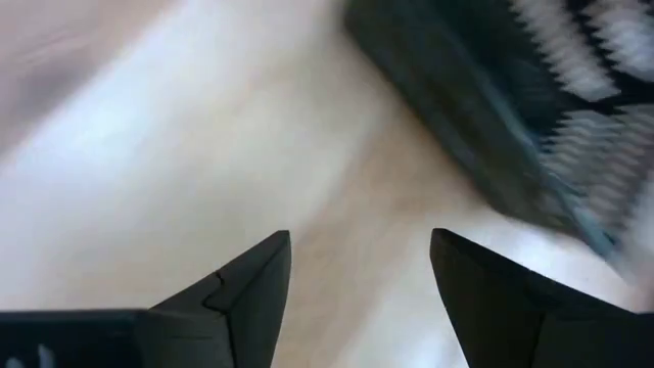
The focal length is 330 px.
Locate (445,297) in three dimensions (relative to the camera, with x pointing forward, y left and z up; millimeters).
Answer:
(96, -33, -32)

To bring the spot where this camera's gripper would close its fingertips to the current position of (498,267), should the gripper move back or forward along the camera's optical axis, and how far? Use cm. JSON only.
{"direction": "back", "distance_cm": 3.4}

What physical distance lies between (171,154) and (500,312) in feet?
0.355

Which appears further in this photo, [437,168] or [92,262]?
[437,168]

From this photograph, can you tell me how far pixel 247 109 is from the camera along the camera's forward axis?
0.124m

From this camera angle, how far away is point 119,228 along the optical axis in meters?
0.108

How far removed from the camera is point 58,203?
10.3cm

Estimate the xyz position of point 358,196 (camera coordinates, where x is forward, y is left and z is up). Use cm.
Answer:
(13.9, -1.2, -0.4)

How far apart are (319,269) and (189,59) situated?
0.092 meters

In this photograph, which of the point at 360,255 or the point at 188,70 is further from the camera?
the point at 360,255

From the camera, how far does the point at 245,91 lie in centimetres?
12.4

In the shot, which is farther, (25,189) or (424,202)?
(424,202)

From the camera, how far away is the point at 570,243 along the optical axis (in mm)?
185

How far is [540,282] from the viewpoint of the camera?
67 millimetres

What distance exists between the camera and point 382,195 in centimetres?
14.3

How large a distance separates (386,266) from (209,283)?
9.0 centimetres

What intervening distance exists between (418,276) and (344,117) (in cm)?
7.8

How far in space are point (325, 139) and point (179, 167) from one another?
5.6 cm

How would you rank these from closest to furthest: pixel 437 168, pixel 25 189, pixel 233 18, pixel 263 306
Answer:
pixel 263 306
pixel 25 189
pixel 233 18
pixel 437 168

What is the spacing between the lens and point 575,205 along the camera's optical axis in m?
0.123

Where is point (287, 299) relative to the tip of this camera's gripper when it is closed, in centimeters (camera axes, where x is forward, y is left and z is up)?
(1.8, 2.7, -2.4)

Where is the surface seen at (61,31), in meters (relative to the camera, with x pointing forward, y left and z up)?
(0.104, 0.085, 0.050)

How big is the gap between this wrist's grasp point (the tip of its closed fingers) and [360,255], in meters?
0.031

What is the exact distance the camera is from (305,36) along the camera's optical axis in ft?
0.436

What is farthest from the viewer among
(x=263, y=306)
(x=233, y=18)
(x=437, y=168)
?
(x=437, y=168)

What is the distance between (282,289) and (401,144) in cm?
8.2

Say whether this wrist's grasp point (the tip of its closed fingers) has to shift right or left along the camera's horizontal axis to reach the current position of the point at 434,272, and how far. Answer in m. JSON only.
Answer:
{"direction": "right", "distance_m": 0.022}
